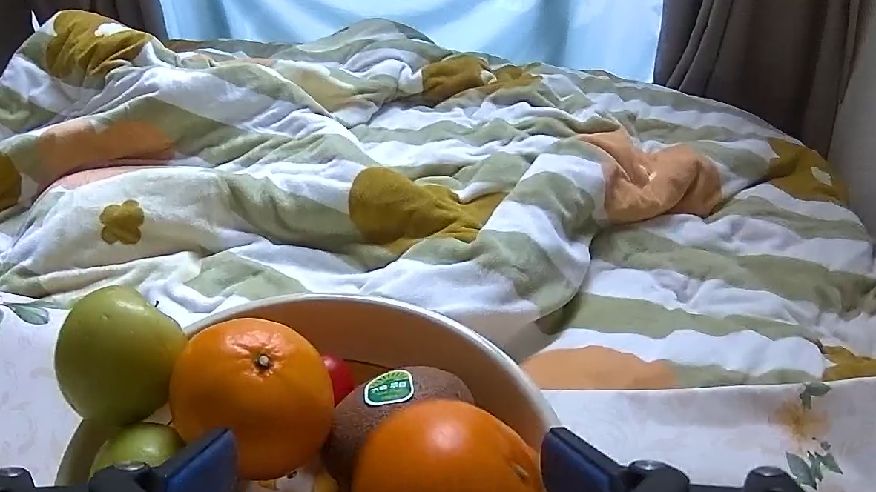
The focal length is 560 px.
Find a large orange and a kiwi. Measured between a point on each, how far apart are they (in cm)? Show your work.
Large orange: pixel (248, 375), depth ≈ 16.7 cm
Kiwi: pixel (354, 416), depth ≈ 18.7 cm
Difference across the image ≈ 3.6 cm
Depth difference = 18.7 - 16.7 = 2.0 cm
Distance = √(difference across the image² + depth difference²) = √(3.6² + 2.0²) = 4.1 cm
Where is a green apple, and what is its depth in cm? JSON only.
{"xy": [119, 348], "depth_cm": 17.6}
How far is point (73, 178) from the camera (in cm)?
70.2
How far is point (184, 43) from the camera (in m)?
1.10
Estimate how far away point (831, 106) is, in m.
0.83
